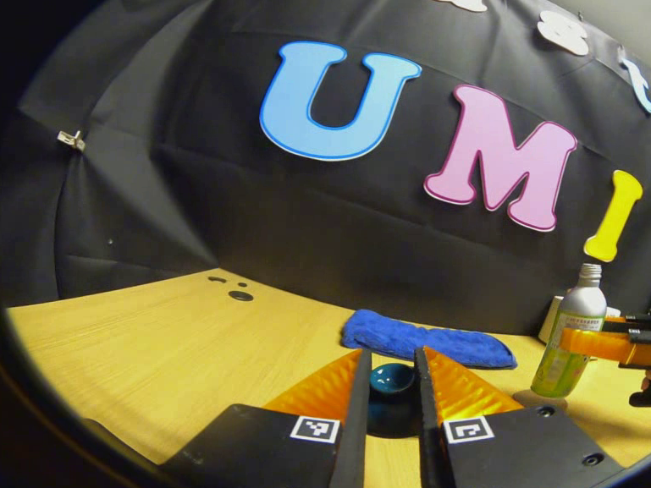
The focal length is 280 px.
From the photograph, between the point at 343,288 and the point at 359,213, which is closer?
the point at 359,213

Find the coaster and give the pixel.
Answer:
(530, 401)

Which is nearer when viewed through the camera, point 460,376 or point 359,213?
point 460,376

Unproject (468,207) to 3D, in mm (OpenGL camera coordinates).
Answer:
(322, 94, -559)

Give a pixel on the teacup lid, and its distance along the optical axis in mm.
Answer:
(394, 381), 119 mm

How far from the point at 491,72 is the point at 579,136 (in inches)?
13.39

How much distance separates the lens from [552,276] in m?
0.55

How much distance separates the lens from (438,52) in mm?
507

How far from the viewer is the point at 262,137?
1.960 feet

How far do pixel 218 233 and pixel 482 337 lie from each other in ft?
2.30

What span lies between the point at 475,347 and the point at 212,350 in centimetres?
47.4

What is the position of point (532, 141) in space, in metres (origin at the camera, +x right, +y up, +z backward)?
(0.505, 0.297, -0.497)

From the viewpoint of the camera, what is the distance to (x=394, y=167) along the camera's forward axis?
0.57 meters

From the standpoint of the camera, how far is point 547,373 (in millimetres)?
202

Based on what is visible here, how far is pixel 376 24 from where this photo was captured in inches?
19.98

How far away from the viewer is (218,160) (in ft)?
2.05

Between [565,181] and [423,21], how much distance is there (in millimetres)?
671

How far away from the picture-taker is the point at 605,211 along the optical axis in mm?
469
